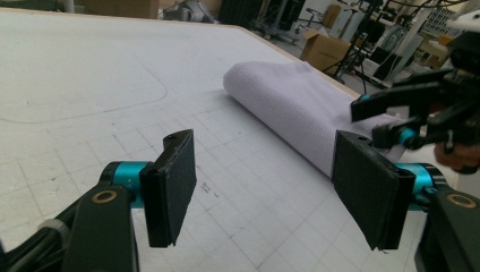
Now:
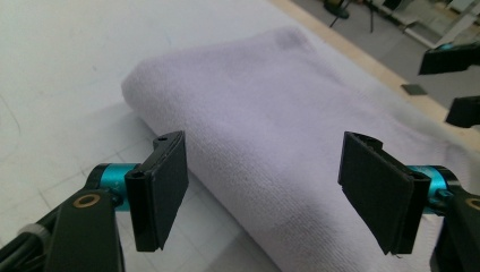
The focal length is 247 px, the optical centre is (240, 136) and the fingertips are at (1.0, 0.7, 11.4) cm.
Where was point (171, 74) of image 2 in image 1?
[251, 69]
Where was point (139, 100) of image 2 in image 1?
[235, 80]
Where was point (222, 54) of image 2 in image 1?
[271, 66]
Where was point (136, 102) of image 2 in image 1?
[232, 82]
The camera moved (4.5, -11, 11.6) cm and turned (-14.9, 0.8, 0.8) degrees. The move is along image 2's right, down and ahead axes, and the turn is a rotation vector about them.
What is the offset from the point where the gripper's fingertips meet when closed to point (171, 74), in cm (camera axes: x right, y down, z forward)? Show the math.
Match in image 1: (251, 69)
Lens distortion: small
With the camera's turn undone = (251, 69) rotated by (14.9, -0.8, -0.8) degrees = (247, -7)
Shift in y = -7 - 74 = -81 px
Pixels from centre = -7 - 136 = -143 px
Depth = (focal length * move down - pixels from centre * move ahead) / shift = (247 * (-11) - (-143) * 11.6) / (-81) = (-2717 - (-1658.8)) / (-81) = -1058.2 / (-81) = 13.1 cm
Right of the camera = (x - centre x) * depth / focal length = (171 - 240) * 13.1 / 247 = -3.7 cm
Down from the camera = (y - centre y) * depth / focal length = (74 - 136) * 13.1 / 247 = -3.3 cm
Offset = (right, down, depth) - fingertips = (-3.7, -3.3, 13.1) - (1.0, 0.7, 11.4) = (-4.7, -4.0, 1.7) cm
Would the fingertips close on that exact spot? no
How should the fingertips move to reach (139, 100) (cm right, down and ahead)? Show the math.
Match in image 1: (235, 80)
Lens distortion: small
With the camera's turn undone = (235, 80) rotated by (14.9, -0.8, -0.8) degrees = (230, 7)
Shift in y = 7 - 100 = -93 px
Pixels from centre = 7 - 136 = -129 px
Depth = (focal length * move down - pixels from centre * move ahead) / shift = (247 * (-11) - (-129) * 11.6) / (-93) = (-2717 - (-1496.4)) / (-93) = -1220.6 / (-93) = 13.1 cm
Right of the camera = (x - centre x) * depth / focal length = (139 - 240) * 13.1 / 247 = -5.4 cm
Down from the camera = (y - centre y) * depth / focal length = (100 - 136) * 13.1 / 247 = -1.9 cm
Offset = (right, down, depth) - fingertips = (-5.4, -1.9, 13.1) - (1.0, 0.7, 11.4) = (-6.4, -2.6, 1.7) cm
Would the fingertips close on that exact spot? no
